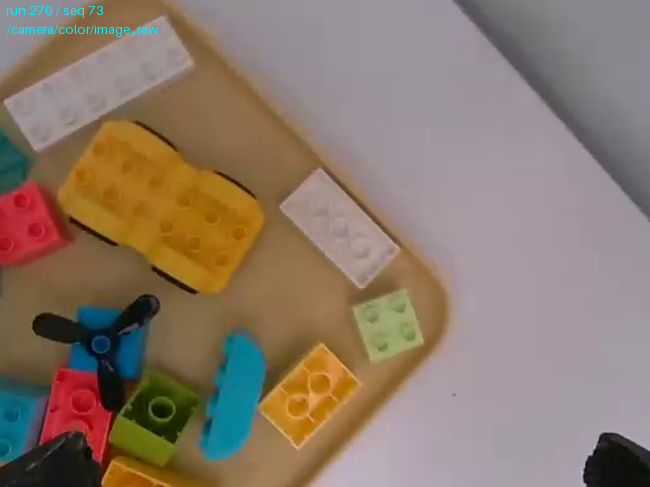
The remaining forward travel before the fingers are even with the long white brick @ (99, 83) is 22cm.
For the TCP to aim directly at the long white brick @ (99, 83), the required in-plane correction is 13cm to the left and 5cm up.
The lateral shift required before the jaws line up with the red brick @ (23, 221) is 16cm to the left.
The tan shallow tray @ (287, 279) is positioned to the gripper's left.
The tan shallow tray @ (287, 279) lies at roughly 29cm from the camera.
